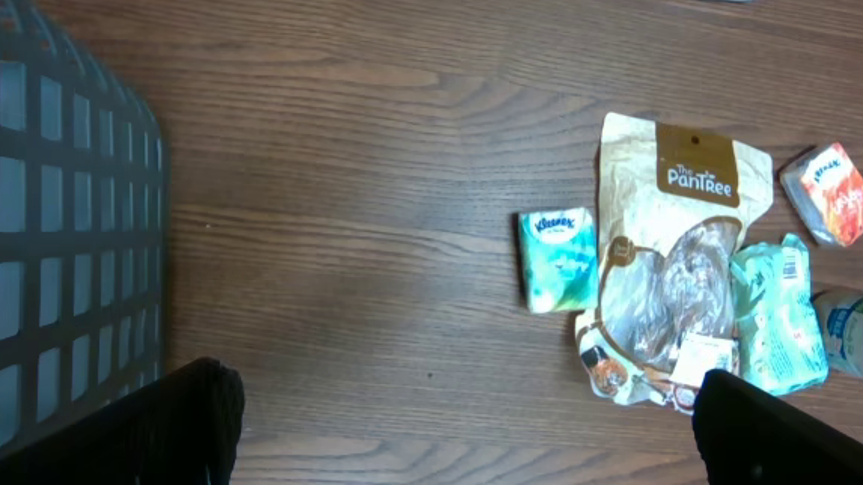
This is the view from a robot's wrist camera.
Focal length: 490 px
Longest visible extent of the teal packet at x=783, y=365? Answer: 119 millimetres
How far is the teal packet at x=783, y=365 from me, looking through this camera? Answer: 386 millimetres
